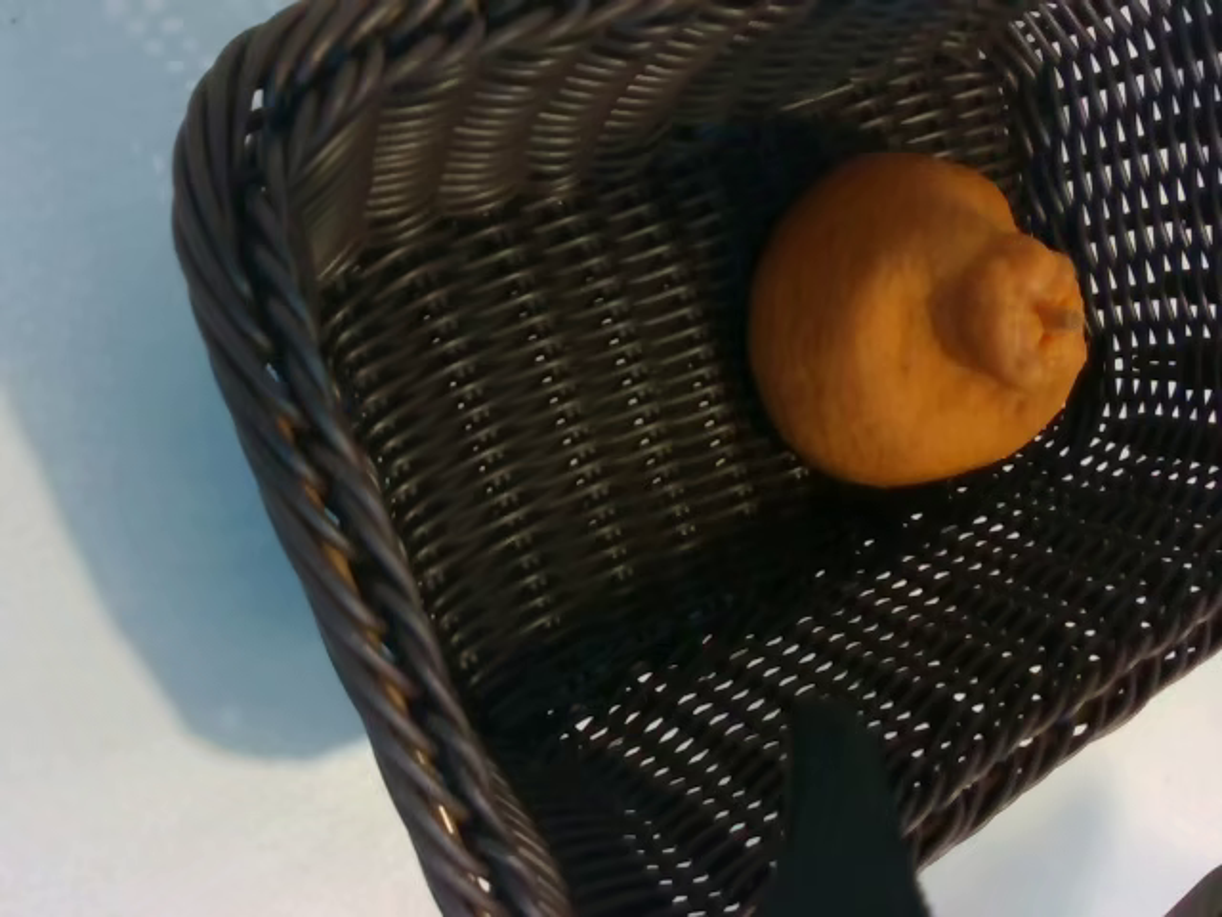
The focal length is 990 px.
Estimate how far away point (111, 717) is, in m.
0.167
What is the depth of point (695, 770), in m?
0.177
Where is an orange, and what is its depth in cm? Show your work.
Pixel: (915, 318)
Edge pixels: (789, 214), (1025, 445)
Span in the image = √((1025 − 789)² + (445 − 214)²) = 330 px
Actual span ≈ 6.4 cm
Distance = focal length × actual span ÷ span in the image = 990 × 6.4 ÷ 330 = 19.2 cm
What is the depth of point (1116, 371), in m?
0.223
